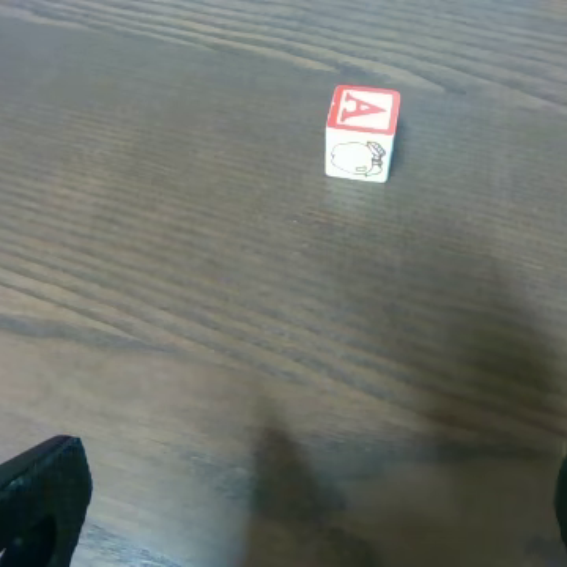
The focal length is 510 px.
Would a 30 centimetres advance of the TCP along its approach vector fall short of the cube @ (363, 123)? Return JSON. Answer: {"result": false}
Side of the cube @ (363, 123) with respect to the end effector: left or right? Return JSON. Answer: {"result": "right"}
Give the up/down error between the gripper's forward axis and the cube @ (363, 123), measured in the wrist camera view. Measure in cm. Return JSON. Positive means up. Answer: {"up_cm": 3.7}
